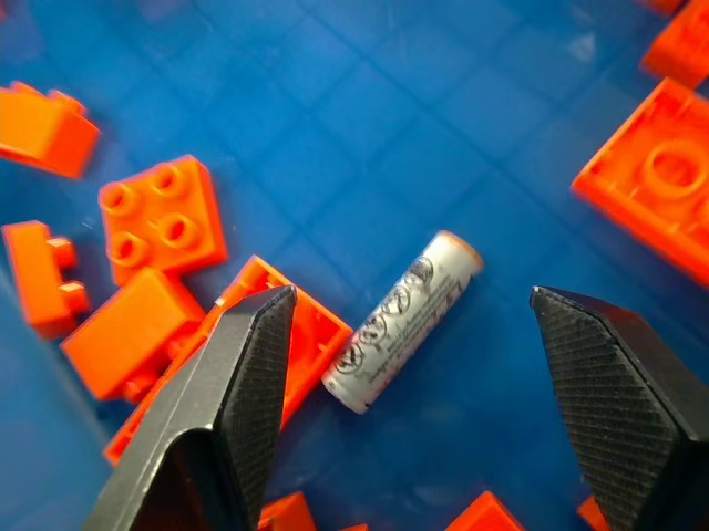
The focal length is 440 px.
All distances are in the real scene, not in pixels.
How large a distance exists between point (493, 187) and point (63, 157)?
137 mm

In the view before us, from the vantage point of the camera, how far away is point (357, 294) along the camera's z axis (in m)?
0.124

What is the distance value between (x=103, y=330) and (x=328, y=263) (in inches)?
2.49

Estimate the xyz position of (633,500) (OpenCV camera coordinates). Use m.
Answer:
(0.043, 0.036, 0.065)

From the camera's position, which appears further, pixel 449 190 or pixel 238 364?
pixel 449 190

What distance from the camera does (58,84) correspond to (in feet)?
0.525

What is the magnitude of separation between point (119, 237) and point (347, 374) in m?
0.078

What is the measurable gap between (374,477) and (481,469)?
0.027 metres

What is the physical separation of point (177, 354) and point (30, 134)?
89 mm

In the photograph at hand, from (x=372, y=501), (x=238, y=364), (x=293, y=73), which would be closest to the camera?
(x=238, y=364)

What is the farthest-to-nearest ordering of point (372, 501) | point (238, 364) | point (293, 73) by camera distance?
point (293, 73), point (372, 501), point (238, 364)

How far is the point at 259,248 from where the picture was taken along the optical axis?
132 mm

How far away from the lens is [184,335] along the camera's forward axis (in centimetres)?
11.7

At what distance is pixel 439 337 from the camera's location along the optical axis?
0.385 ft

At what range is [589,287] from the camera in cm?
11.4

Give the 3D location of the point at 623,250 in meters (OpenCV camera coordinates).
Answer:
(0.073, -0.004, 0.114)

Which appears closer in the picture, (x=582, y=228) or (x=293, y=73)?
(x=582, y=228)

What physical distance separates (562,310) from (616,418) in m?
0.024

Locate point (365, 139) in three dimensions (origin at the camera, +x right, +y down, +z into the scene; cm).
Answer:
(0.5, -3.9, 13.6)

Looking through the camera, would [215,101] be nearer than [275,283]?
No

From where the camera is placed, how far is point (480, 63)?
0.445ft

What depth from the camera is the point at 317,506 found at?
0.365 ft

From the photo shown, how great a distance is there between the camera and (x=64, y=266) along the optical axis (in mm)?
135
